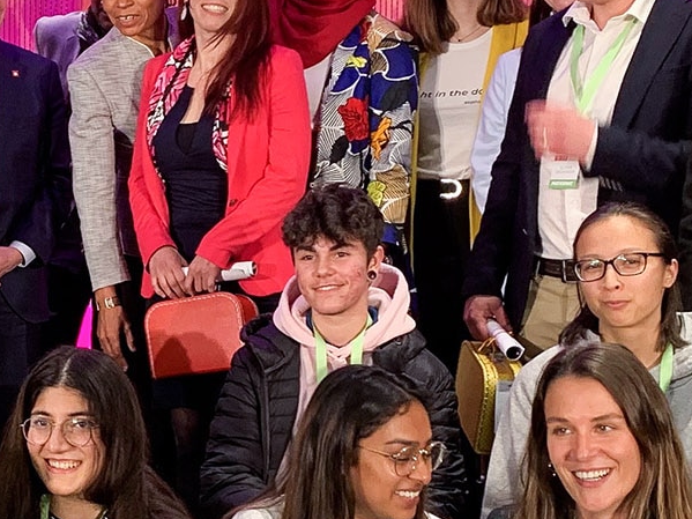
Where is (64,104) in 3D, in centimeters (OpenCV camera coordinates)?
(-75, -41, 509)

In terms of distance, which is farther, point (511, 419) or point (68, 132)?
point (68, 132)

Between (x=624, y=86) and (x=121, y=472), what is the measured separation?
141 centimetres

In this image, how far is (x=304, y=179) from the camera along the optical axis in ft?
14.8

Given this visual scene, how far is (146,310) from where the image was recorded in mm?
4606

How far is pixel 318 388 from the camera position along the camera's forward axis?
3.42 meters

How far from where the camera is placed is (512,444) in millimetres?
3726

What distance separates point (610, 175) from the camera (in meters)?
4.06

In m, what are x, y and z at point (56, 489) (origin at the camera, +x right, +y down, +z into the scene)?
(-0.52, 0.41, 3.40)

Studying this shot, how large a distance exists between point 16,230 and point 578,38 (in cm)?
154

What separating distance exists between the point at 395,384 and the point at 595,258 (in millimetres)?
527

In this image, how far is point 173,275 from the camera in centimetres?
447

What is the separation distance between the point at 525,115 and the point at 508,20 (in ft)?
1.92

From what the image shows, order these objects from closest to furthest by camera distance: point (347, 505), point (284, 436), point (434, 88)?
point (347, 505) < point (284, 436) < point (434, 88)

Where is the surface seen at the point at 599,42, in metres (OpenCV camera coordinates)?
(0.54, -0.46, 4.18)

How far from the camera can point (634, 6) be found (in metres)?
4.14

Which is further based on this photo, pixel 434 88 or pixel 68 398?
pixel 434 88

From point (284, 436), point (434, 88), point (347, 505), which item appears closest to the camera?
point (347, 505)

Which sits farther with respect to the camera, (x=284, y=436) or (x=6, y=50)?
(x=6, y=50)

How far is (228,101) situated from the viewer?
14.8 ft

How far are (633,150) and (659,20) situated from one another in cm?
30

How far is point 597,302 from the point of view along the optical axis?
3.69 m

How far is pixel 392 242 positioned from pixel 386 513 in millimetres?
1337
